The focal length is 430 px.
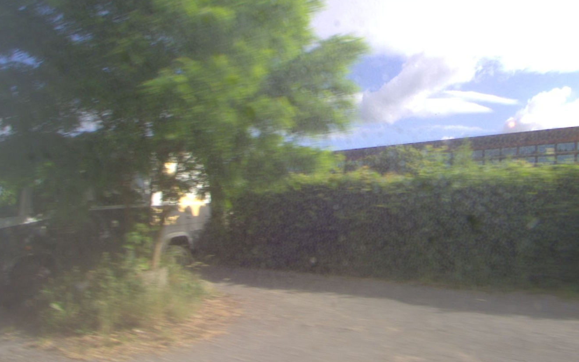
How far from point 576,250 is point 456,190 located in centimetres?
230

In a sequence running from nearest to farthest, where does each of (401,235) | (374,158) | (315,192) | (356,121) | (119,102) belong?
(119,102) < (356,121) < (401,235) < (315,192) < (374,158)

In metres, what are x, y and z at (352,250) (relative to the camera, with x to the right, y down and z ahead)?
(1.45, 1.55, 9.77)

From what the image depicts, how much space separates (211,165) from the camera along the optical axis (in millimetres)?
5923

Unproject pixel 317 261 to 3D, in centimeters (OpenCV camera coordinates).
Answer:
(65, 179, 981)

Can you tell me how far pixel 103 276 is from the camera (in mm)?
5635

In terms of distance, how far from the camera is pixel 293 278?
845 cm

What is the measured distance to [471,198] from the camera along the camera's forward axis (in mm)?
8456

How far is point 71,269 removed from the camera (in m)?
6.16

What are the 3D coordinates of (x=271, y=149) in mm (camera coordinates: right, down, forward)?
(-265, -459, 6728)

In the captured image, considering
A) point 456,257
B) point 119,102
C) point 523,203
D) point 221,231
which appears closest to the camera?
point 119,102

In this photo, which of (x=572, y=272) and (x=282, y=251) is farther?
(x=282, y=251)

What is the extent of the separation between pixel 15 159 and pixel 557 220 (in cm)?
834

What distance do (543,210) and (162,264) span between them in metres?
6.58

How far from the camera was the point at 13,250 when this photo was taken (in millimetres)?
6424

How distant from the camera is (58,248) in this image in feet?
23.2

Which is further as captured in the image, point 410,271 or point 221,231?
point 221,231

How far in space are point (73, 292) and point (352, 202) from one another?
587cm

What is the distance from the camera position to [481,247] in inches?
318

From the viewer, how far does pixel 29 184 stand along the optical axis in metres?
6.76

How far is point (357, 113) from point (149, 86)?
3006 mm

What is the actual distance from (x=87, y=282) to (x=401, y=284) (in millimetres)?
5159

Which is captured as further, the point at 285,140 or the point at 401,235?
the point at 401,235
